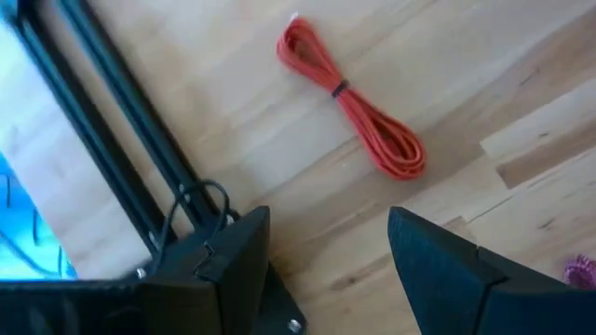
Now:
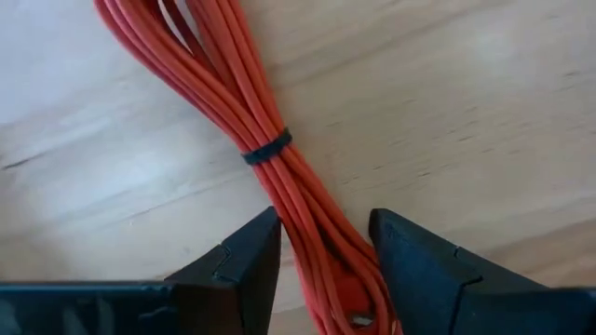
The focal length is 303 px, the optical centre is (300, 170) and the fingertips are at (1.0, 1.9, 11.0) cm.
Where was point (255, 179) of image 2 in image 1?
[339, 105]
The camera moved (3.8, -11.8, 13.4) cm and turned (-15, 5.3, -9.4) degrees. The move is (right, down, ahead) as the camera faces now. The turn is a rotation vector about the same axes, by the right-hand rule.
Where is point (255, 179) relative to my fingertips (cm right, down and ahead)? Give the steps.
In image 1: (339, 105)
Lens distortion: small
With the camera's turn undone = (339, 105) rotated by (15, -5.3, 9.4) degrees = (331, 22)
Disparity in y = 22 − 179 = -157 px
Pixels from centre = 22 − 170 = -148 px
Depth = (focal length × move down − pixels from centre × move ahead) ÷ disparity = (303 × (-11.8) − (-148) × 13.4) ÷ (-157) = (-3575.4 − (-1983.2)) ÷ (-157) = -1592.2 ÷ (-157) = 10.1 cm
Right of the camera = (x − centre x) × depth ÷ focal length = (255 − 300) × 10.1 ÷ 303 = -1.5 cm
Down from the camera = (y − centre y) × depth ÷ focal length = (179 − 170) × 10.1 ÷ 303 = 0.3 cm
From the fingertips = (right, down, depth) − fingertips = (-1.5, 0.3, 10.1) − (1.0, 1.9, 11.0) = (-2.5, -1.6, -0.9) cm
Would the fingertips close on that exact spot? maybe
